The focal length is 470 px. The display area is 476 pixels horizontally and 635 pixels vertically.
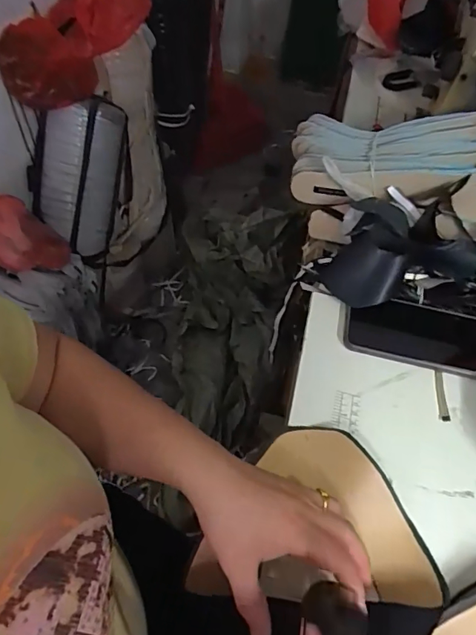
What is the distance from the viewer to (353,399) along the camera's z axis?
0.464 meters

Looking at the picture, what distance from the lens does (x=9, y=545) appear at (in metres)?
0.223

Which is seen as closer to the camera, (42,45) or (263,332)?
(42,45)

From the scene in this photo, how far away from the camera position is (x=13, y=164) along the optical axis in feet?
3.191

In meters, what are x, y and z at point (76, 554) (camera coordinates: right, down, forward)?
(-0.081, 0.118, 0.245)

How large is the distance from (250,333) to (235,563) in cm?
94.3

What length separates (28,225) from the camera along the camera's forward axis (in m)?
0.934

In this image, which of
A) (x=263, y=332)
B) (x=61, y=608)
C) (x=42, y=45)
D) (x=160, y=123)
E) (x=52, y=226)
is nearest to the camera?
(x=61, y=608)

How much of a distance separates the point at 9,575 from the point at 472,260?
509mm

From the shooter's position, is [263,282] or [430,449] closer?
[430,449]

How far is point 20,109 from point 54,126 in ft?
0.215

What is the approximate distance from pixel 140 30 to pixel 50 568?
104.8cm

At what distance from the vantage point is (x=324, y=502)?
0.375 m

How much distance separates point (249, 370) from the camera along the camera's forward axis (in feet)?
3.836

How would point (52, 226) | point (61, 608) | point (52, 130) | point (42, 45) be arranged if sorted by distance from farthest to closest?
point (52, 226) > point (52, 130) > point (42, 45) > point (61, 608)

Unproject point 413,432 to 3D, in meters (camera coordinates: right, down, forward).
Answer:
(0.166, 0.108, 0.450)

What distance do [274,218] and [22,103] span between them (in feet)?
1.949

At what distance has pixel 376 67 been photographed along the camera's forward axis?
2.731 feet

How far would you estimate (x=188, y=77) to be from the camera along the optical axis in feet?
4.464

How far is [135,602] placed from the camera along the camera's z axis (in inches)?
14.75

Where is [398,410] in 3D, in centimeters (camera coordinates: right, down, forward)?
(15.7, 9.0, 46.4)

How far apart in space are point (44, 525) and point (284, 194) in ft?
5.505

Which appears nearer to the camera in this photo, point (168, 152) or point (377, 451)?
point (377, 451)
